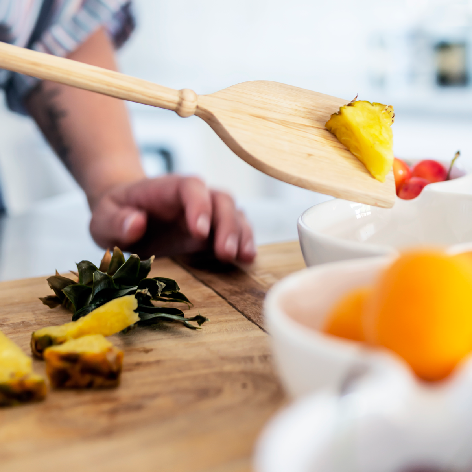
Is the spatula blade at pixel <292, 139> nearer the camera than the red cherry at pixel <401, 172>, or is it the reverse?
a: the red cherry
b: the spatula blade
b
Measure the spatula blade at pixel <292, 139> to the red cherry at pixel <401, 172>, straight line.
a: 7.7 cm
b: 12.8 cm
b
